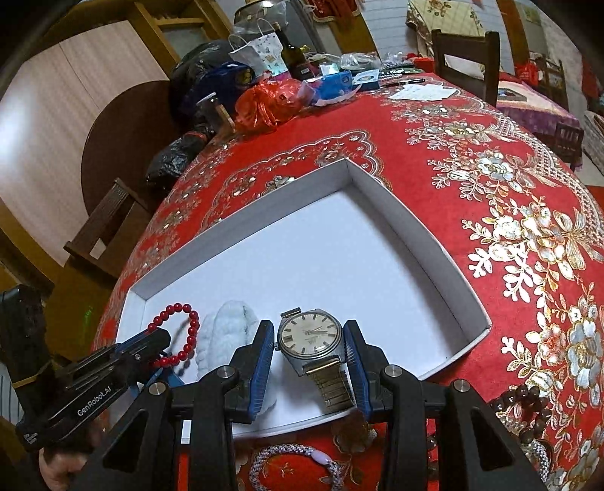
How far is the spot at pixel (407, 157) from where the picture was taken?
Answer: 242 mm
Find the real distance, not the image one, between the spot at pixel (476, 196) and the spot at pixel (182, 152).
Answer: 986 mm
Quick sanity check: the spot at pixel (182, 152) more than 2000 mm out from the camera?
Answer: no
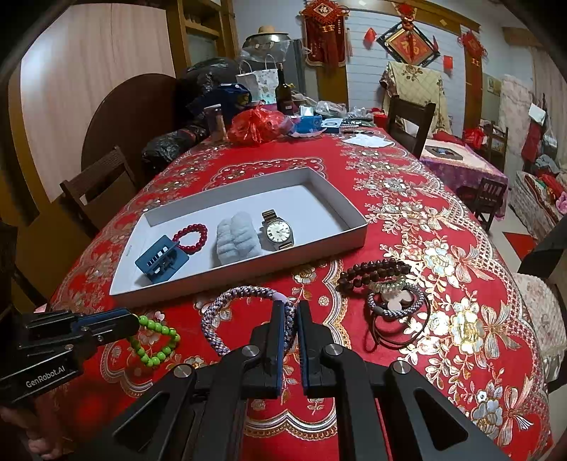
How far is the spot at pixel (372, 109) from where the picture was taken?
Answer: 2211 mm
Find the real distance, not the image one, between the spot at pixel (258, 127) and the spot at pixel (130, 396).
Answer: 813 mm
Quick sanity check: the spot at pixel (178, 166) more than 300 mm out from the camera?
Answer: yes
